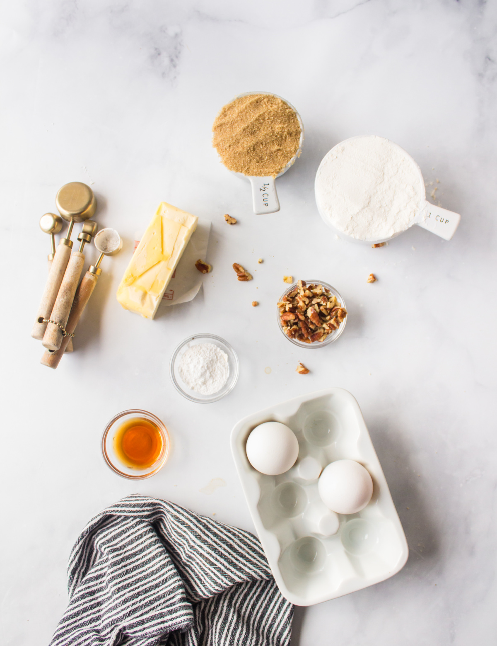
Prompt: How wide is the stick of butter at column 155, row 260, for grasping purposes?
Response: Somewhere near 3.7 cm.

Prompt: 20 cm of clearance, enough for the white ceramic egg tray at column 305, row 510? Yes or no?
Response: Yes.

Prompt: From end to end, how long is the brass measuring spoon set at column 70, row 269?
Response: Roughly 16.5 cm.

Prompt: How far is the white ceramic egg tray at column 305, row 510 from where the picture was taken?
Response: Around 41.9 cm.

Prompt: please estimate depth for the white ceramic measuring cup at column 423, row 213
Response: I'd say 41.7 cm.

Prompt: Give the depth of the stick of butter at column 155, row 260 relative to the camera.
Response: Roughly 43.4 cm from the viewpoint.

